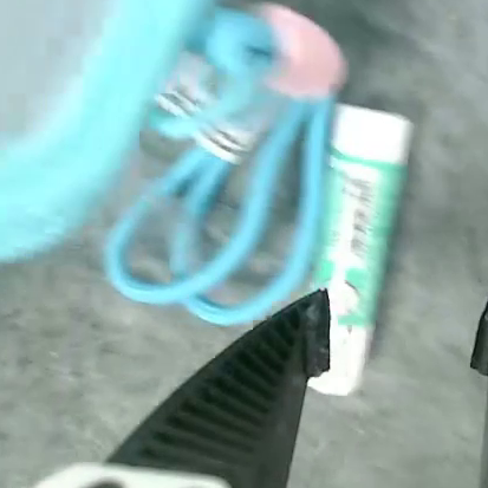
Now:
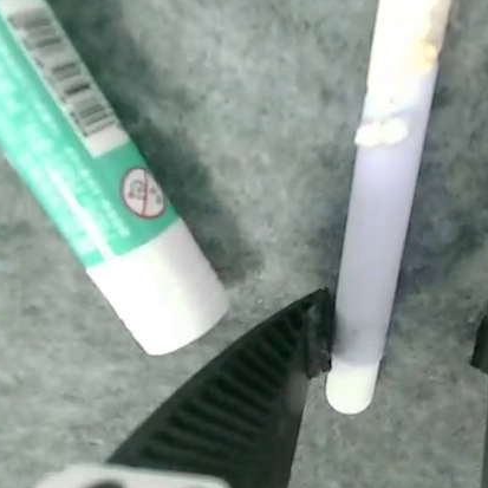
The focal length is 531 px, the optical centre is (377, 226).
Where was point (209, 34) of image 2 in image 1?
out of view
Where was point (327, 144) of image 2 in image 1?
out of view
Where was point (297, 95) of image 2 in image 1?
out of view
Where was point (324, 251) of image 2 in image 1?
out of view
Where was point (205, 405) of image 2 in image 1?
on the gripper
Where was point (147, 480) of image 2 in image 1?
on the gripper
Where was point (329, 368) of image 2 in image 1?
on the gripper
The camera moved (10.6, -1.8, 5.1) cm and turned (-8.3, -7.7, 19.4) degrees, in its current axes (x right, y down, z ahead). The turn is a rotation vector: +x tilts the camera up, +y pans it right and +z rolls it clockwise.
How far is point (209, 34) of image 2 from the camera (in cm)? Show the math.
Match in image 1: out of view, so can't triangulate
Depth by eye ≈ 9.9 cm
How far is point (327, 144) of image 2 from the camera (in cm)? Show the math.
Match in image 1: out of view, so can't triangulate
Depth by eye ≈ 10.7 cm
